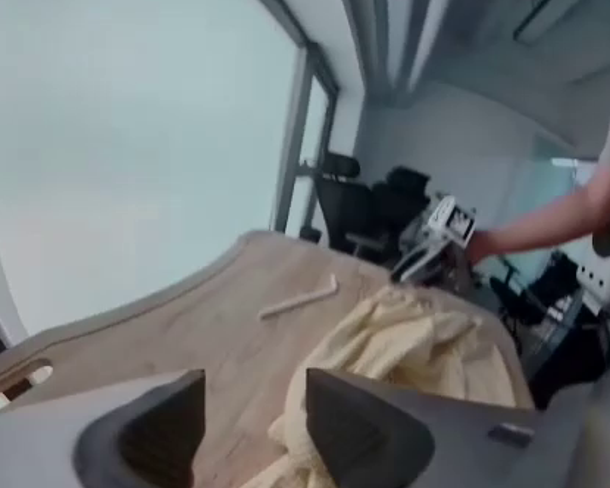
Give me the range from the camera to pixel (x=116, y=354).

The distance from the camera to pixel (x=116, y=354) is 0.179 metres.

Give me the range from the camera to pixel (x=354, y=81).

The distance from the camera to pixel (x=354, y=81) is 1.851 metres.

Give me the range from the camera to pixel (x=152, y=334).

The distance from the camera to pixel (x=152, y=334) is 0.226 metres.

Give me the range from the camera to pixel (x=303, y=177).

The distance from the camera to pixel (x=303, y=177) is 1.988 metres.

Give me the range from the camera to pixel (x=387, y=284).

The distance from the camera to pixel (x=387, y=284) is 0.547 metres.

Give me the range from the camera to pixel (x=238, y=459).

The distance from the camera to pixel (x=238, y=459) is 0.137 metres.

